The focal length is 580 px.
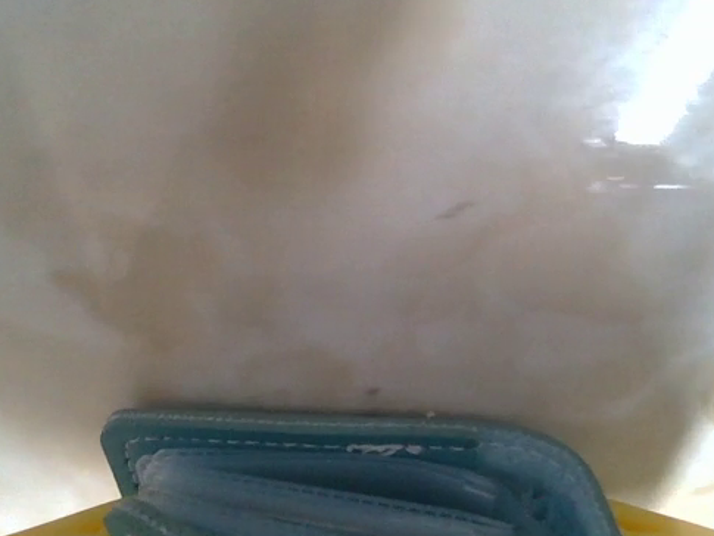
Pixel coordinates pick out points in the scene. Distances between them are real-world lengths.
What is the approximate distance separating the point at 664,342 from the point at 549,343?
1.5 centimetres

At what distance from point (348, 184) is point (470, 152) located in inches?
0.58

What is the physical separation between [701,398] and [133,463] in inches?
3.37

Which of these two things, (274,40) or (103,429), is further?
(103,429)

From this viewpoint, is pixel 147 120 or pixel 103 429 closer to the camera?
pixel 147 120

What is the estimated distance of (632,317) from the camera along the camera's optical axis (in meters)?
0.075

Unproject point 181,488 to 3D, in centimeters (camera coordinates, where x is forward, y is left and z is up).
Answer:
(8.2, 2.5, -3.2)

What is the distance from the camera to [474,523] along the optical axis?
0.076m

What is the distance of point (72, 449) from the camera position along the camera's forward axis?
10.0 centimetres

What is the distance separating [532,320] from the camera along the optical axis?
7.7cm

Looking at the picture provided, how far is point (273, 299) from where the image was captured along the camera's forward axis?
0.080m

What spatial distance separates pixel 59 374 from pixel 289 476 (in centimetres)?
4.1

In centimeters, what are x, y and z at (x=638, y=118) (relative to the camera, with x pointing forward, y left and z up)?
(6.3, -3.0, 1.6)

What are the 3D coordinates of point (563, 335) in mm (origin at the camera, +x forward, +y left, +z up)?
(78, -28, -9)

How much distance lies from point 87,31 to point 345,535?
0.069 m

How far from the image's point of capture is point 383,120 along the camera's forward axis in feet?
0.217

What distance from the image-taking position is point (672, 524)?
7.5 centimetres

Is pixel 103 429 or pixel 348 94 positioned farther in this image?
pixel 103 429

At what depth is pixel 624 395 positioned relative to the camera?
8.2cm

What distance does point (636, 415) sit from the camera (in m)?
0.083

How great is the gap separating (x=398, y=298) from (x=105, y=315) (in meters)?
0.043
